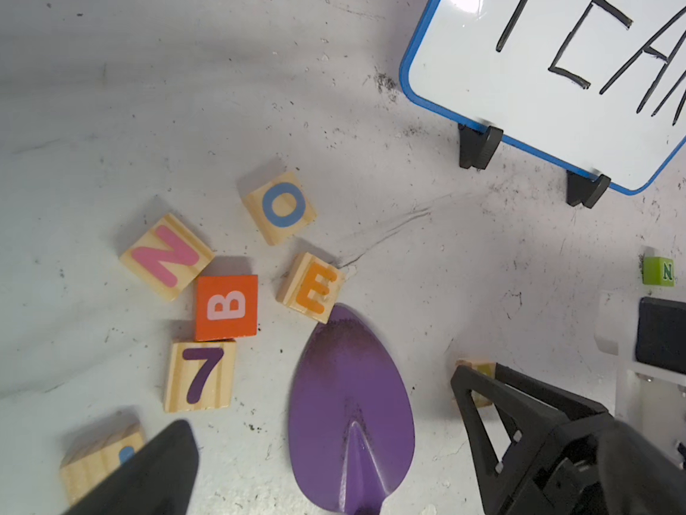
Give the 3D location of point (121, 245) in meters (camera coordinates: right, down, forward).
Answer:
(-0.105, -0.007, 0.214)

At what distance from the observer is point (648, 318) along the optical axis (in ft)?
0.590

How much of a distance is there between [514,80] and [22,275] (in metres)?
0.295

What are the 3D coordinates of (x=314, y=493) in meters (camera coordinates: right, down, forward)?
(-0.012, 0.117, 0.232)

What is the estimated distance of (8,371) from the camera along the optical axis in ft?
0.653

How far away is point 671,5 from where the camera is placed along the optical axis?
0.807 ft

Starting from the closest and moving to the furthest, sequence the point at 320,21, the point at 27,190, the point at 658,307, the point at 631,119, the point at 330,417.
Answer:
the point at 658,307 < the point at 27,190 < the point at 330,417 < the point at 320,21 < the point at 631,119

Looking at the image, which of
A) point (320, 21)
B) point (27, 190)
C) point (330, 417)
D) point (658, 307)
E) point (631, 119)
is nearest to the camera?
point (658, 307)

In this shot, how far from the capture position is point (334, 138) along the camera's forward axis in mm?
259

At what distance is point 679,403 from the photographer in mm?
172

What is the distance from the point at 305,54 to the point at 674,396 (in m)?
0.267

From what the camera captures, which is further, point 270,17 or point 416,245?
point 416,245

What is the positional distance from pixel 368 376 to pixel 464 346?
0.094 metres

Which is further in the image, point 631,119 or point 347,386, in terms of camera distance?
point 631,119

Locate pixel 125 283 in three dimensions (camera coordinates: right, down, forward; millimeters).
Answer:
(-102, 10, 215)

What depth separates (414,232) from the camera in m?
0.284

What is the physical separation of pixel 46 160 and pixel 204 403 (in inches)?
5.05

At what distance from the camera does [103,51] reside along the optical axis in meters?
0.211

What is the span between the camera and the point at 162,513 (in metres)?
0.094

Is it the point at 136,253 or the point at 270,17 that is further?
the point at 270,17

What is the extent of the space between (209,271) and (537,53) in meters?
0.249

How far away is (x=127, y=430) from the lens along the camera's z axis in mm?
210

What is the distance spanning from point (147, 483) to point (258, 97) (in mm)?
201
